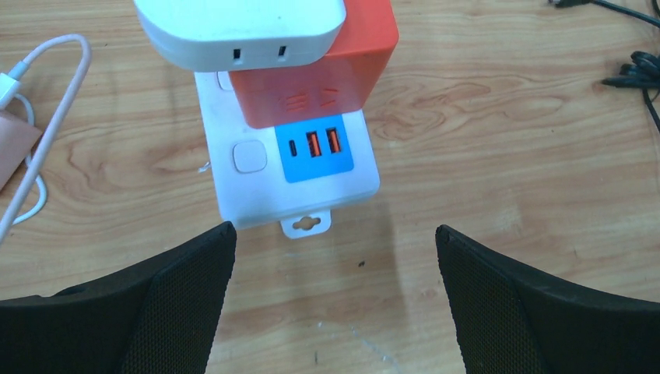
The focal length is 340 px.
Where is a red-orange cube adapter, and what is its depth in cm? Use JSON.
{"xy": [285, 95], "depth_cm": 13.1}
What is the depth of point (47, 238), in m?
0.17
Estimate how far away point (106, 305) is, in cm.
6.9
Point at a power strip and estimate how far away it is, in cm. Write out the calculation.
Pixel: (294, 171)
Opposite edges: (210, 161), (367, 133)
Size in pixels = sqrt((367 - 210)^2 + (161 - 133)^2) = 159 px
True size ≈ 7.7 cm
Distance = focal length * true size / size in pixels = 340 * 7.7 / 159 = 16.5 cm
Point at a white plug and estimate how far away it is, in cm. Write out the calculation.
Pixel: (219, 35)
Opposite edges: (148, 35), (335, 35)
Size in pixels = 335 - 148 = 187 px
True size ≈ 5.0 cm
Distance = focal length * true size / size in pixels = 340 * 5.0 / 187 = 9.1 cm
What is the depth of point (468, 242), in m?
0.12
